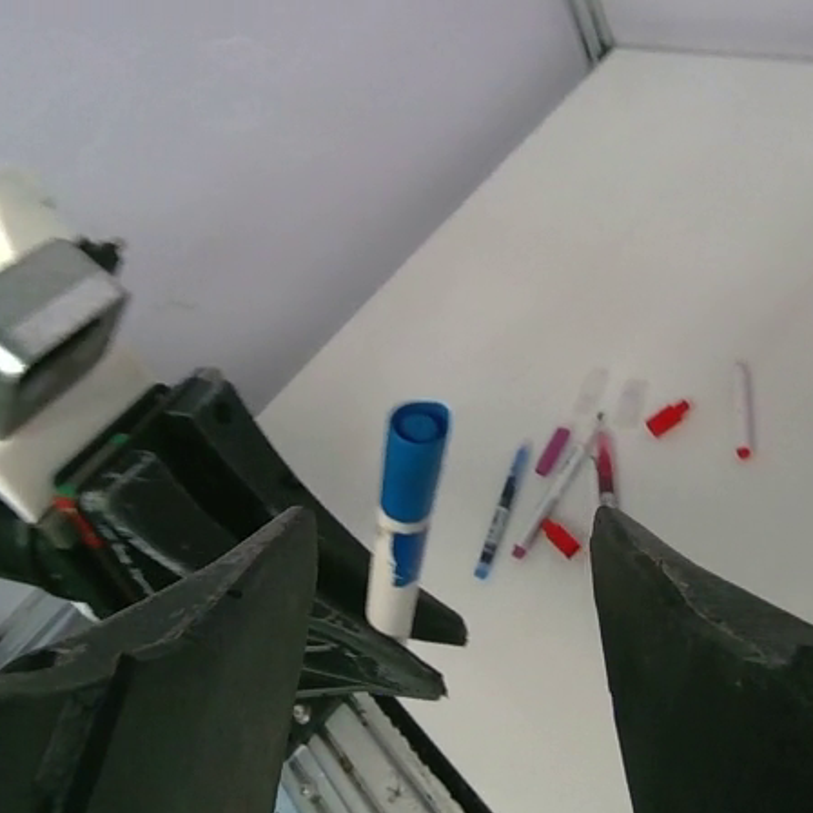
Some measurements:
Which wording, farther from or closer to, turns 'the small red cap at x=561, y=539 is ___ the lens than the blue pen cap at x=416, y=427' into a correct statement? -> farther from
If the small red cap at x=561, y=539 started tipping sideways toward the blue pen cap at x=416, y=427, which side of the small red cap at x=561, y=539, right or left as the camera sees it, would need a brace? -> left
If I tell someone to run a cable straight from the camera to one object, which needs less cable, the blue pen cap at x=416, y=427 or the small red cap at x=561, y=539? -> the blue pen cap
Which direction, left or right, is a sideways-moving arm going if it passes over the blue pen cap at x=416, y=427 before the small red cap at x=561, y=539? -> right
